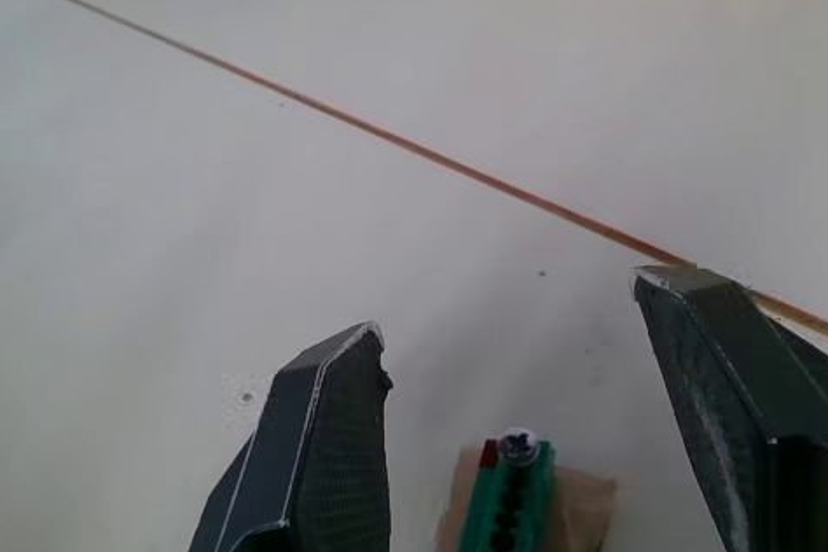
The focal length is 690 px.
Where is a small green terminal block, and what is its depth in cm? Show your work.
Position in the image: (502, 544)
Endpoints: (465, 521), (540, 540)
Size in the image = √((540 - 465)² + (540 - 521)²) = 77 px
Actual size ≈ 1.2 cm
Depth = focal length × actual size / size in the image = 690 × 1.2 / 77 = 10.8 cm
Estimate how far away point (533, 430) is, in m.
0.124
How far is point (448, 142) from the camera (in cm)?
18.3
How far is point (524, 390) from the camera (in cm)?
13.1
